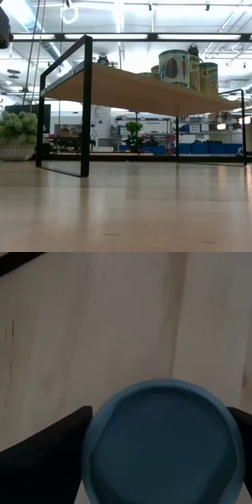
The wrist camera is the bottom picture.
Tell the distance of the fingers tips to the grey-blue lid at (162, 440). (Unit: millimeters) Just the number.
17
